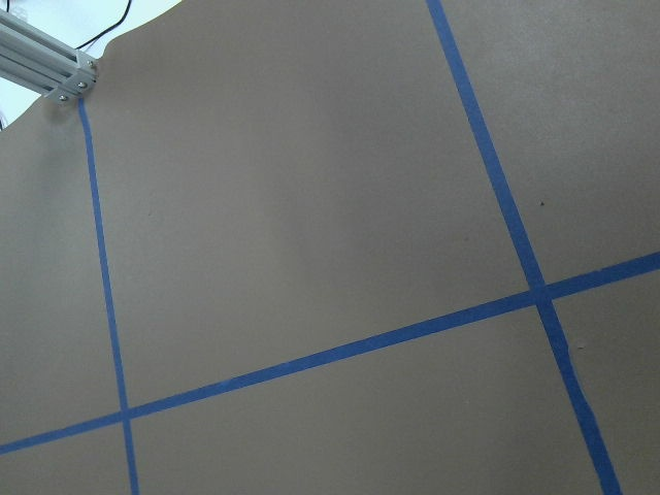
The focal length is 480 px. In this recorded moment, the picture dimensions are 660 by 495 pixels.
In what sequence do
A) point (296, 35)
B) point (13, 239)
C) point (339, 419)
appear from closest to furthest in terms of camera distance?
point (339, 419), point (296, 35), point (13, 239)

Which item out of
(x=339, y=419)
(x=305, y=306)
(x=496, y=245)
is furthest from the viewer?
(x=305, y=306)

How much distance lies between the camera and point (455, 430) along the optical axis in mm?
326

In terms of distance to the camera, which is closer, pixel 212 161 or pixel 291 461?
pixel 291 461

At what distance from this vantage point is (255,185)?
43.1cm

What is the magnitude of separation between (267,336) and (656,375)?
0.275m

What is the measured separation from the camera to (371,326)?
1.191 feet

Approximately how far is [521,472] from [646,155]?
216 millimetres

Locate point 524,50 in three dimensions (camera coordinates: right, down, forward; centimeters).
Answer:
(13.9, -14.0, 34.0)

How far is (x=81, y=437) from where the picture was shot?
1.592 feet

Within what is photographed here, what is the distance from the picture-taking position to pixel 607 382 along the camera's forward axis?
29.0 centimetres

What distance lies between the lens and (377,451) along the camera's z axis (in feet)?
1.141

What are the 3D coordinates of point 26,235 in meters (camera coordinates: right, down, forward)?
(-0.368, -0.012, 0.574)

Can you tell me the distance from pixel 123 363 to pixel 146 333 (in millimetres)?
42

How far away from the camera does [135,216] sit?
0.495 metres

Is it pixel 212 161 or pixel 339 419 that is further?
pixel 212 161

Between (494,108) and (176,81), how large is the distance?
0.324 metres

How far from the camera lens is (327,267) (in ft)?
1.270

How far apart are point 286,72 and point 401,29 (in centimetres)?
11.0

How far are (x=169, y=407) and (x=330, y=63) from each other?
0.343m

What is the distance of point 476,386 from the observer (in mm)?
324

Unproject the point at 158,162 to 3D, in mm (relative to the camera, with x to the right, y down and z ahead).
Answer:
(-177, -86, 491)

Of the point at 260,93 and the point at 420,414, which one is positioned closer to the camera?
the point at 420,414
